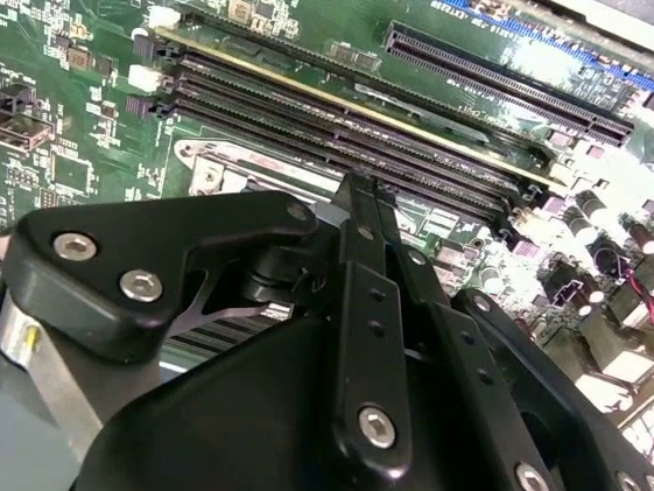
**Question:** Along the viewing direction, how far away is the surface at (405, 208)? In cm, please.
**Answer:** 18.9

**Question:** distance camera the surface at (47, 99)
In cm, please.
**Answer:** 17.6

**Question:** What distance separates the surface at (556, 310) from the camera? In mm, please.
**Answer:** 211

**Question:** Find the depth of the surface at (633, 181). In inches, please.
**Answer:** 6.9

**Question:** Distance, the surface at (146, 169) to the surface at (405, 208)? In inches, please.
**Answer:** 4.2

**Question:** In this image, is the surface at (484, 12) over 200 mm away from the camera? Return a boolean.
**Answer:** False

